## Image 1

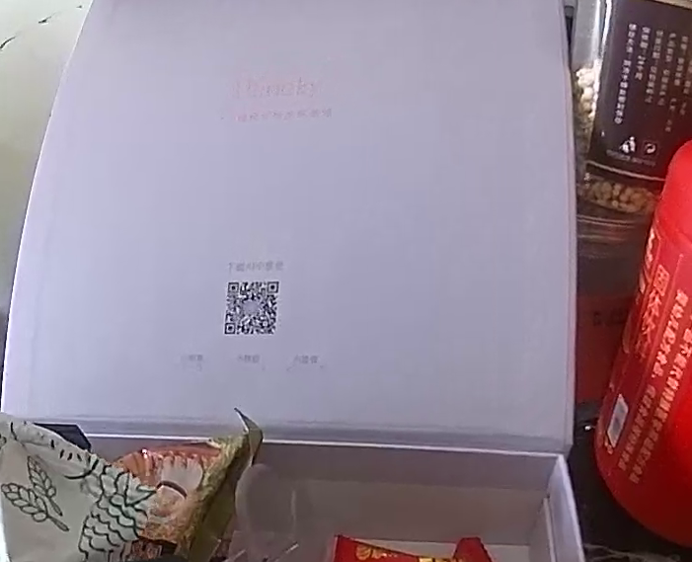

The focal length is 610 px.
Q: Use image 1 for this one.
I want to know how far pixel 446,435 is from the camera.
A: 19.2 cm
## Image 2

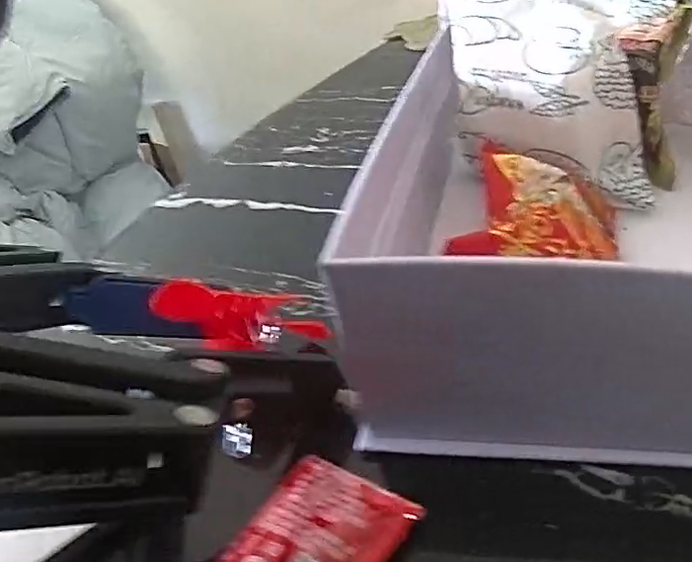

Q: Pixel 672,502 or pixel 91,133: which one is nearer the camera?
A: Pixel 672,502
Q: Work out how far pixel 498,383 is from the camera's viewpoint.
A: 13.2 cm
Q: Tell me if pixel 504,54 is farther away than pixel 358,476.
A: Yes
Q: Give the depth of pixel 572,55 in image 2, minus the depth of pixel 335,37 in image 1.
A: -4.9 cm
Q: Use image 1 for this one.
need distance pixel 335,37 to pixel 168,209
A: 9.6 cm
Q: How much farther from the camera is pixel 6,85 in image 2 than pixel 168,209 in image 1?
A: 38.8 cm
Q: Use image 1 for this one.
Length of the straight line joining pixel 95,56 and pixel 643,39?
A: 23.2 cm
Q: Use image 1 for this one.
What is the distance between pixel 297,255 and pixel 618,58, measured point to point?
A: 13.7 cm
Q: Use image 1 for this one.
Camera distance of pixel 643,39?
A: 19.0 cm
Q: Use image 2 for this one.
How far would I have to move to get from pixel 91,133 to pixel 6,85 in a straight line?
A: 16.0 cm
